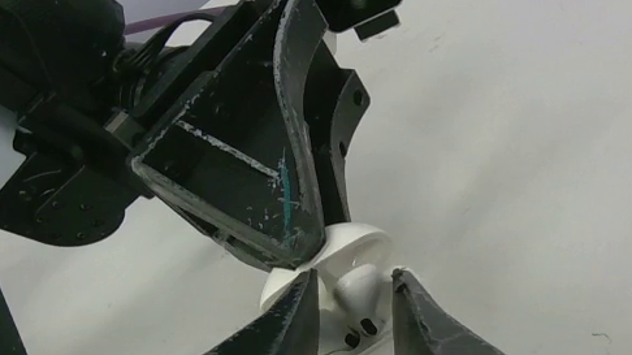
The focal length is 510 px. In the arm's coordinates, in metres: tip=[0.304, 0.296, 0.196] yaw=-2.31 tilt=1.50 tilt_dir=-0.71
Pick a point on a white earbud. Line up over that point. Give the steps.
White earbud: pixel (360, 297)
Where the gripper would land: (356, 280)
Offset right in the picture ≈ 0.002 m
Offset up in the picture ≈ -0.006 m
Picture right, in the arm's axes = (cos(yaw), sin(yaw)) = (cos(-2.31), sin(-2.31)) = (-0.674, -0.739)
Picture up, in the arm's axes = (-sin(yaw), cos(yaw)) = (0.739, -0.674)
Move = offset right × picture right + offset up × picture up = 0.002 × (-0.674, -0.739) + (-0.006) × (0.739, -0.674) = (-0.006, 0.003) m
Goal = tip + move = (0.304, 0.296) + (-0.006, 0.003) = (0.298, 0.299) m
Length of the move = √((-0.006)² + 0.003²) = 0.007 m
Lined up before the move (within 0.02 m)? 0.007 < 0.02, so yes
